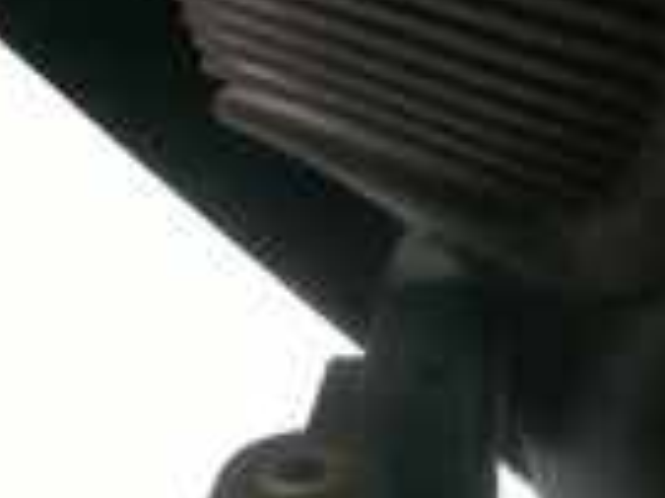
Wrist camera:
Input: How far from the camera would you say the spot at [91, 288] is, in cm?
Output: ~39.7 centimeters.
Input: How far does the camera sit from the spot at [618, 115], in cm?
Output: ~6.7 centimeters.
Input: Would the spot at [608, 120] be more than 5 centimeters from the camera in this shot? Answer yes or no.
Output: Yes.
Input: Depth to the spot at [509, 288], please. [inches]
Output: ~3.3 inches.
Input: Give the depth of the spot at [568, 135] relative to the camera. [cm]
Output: ~7.0 centimeters.
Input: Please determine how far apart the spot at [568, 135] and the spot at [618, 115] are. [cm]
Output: ~0.4 centimeters.
